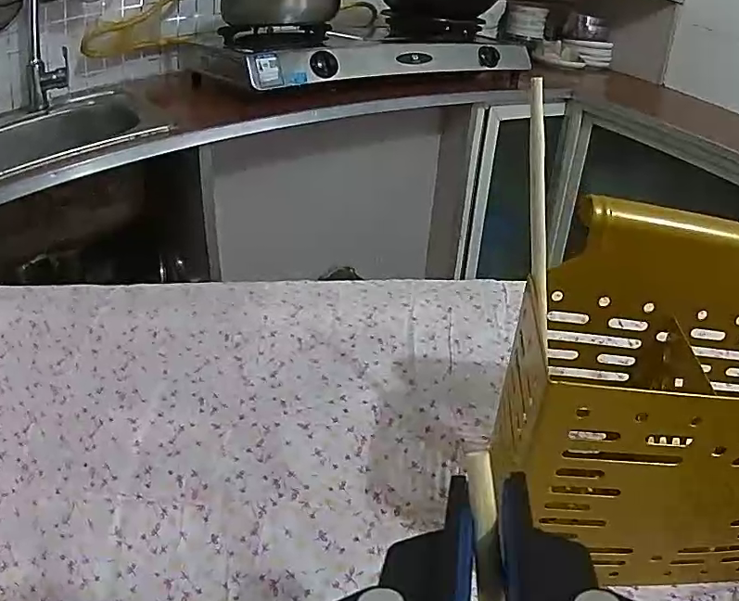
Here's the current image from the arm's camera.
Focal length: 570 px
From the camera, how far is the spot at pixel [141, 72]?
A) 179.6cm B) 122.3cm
B

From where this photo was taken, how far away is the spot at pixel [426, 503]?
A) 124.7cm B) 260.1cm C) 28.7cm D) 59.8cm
C

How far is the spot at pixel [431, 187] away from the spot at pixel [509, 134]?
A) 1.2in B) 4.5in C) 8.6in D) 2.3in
C

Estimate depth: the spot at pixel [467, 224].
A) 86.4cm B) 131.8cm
B

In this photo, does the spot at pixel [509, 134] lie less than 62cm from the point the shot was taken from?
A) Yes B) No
B

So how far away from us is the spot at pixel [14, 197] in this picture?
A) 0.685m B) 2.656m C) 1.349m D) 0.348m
A

